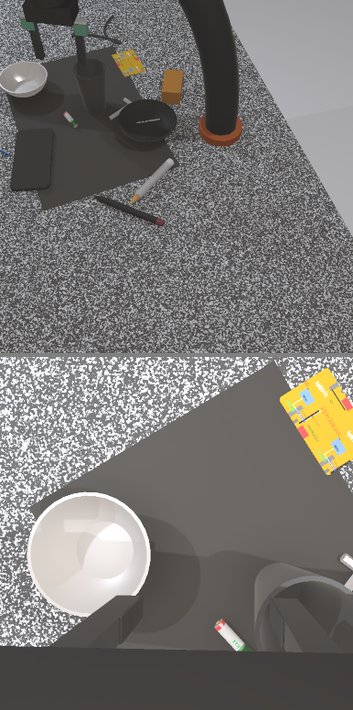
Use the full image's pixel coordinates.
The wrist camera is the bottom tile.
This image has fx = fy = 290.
Which one are the fingertips closer to: the cup or the bowl at (88,553)? Reply in plain English.
Answer: The cup is nearer.
Tell me whether the card is left or right of the end effector. Reply in plain English.
Answer: I'd say right.
In order to align with the battery, should the arm translate left or right? Reply in plain English.
Answer: Confirmed: right.
Along the gripper's pointing direction, would the card lie beyond a 2.4 in advance?
Answer: yes
